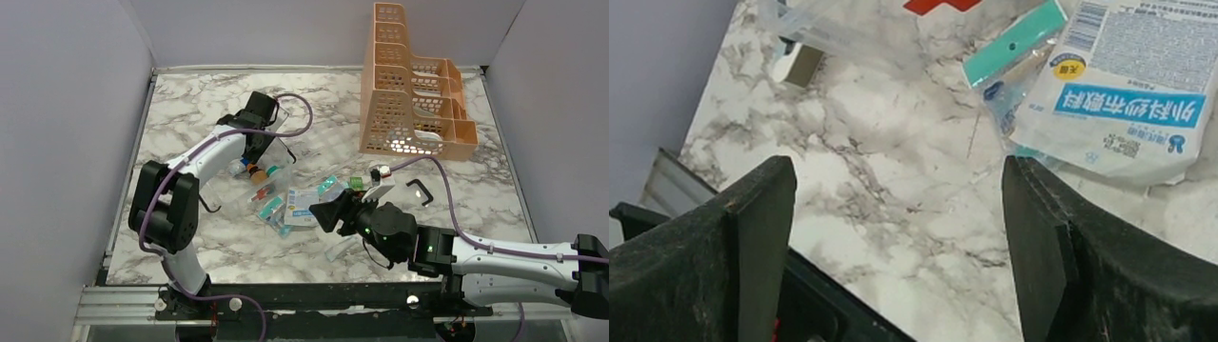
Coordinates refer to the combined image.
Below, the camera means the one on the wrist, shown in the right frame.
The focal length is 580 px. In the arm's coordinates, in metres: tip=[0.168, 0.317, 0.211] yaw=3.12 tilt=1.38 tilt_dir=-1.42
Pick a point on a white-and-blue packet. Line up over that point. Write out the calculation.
White-and-blue packet: at (1135, 72)
Going straight down, the gripper lands at: (1173, 256)
Error right in the picture ≈ 0.007 m, ignoring height (the point only appears left of the landing spot because of the viewpoint)
Error up in the picture ≈ 0.089 m
Picture right, in the arm's axes = (cos(yaw), sin(yaw)) = (cos(3.12), sin(3.12)) = (-1.000, 0.022)
Picture up, in the arm's axes = (-sin(yaw), cos(yaw)) = (-0.022, -1.000)
Move = error right × picture right + error up × picture up = 0.007 × (-1.000, 0.022) + 0.089 × (-0.022, -1.000) = (-0.009, -0.089) m
Goal = tip + move = (0.168, 0.317) + (-0.009, -0.089) = (0.159, 0.228) m
Distance to move = √((-0.009)² + (-0.089)²) = 0.089 m
Already lined up (within 0.02 m)? 0.089 ≥ 0.02, so no
